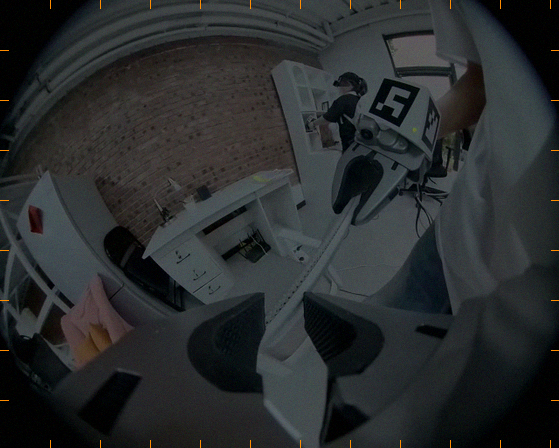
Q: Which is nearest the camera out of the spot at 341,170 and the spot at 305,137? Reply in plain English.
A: The nearer one is the spot at 341,170.
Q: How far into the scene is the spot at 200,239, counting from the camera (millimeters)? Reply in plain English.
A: Estimated at 839 millimeters.
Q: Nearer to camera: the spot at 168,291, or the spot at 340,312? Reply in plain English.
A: Closer: the spot at 340,312
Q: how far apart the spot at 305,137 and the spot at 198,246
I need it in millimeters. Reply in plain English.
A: I'd say 1544 millimeters.
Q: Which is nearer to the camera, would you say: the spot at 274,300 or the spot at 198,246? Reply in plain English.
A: I'd say the spot at 198,246.
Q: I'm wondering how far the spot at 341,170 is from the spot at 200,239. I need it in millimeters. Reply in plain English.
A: Close to 954 millimeters.
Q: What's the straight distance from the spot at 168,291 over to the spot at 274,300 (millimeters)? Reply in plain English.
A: About 889 millimeters apart.
